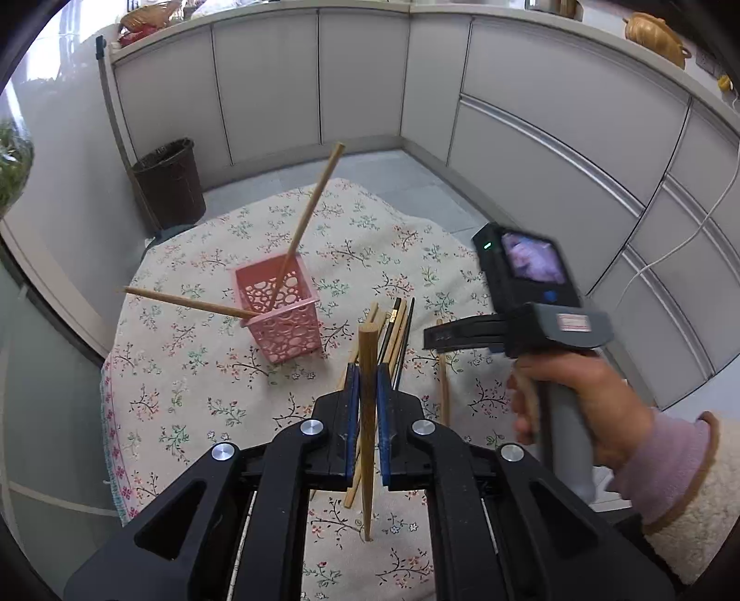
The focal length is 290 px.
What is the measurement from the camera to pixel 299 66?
2.621 feet

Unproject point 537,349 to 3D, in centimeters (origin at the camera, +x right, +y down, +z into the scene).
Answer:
(11.0, 3.1, 16.2)

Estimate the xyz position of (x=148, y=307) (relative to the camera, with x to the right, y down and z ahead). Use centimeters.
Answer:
(-35.0, 0.8, 35.1)

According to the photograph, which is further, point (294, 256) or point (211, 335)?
point (211, 335)

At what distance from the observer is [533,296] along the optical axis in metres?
0.184

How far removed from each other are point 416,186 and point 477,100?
17.53 inches

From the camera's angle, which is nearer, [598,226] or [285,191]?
[598,226]

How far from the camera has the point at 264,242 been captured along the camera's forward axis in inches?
17.29

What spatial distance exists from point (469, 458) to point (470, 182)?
1085 millimetres

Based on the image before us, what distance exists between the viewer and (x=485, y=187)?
896 mm

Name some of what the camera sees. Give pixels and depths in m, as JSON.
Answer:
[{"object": "pink perforated basket", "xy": [282, 315], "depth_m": 0.258}, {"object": "dark wicker bin", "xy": [169, 180], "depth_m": 0.714}, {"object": "wooden chopstick", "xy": [369, 370], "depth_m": 0.108}]

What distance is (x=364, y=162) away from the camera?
120.4 centimetres

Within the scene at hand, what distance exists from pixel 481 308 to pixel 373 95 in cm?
113.9

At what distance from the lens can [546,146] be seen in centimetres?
59.0

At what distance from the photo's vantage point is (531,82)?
1.699 feet

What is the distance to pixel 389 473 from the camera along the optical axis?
6.1 centimetres

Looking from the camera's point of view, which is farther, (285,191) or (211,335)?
(285,191)

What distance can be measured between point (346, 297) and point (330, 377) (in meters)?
0.117
